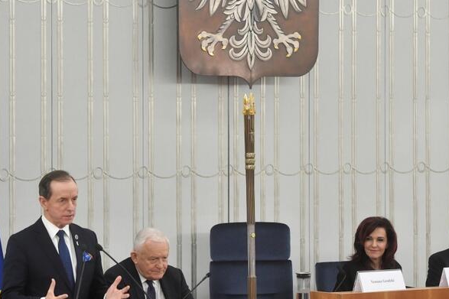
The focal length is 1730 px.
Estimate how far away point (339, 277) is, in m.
9.273
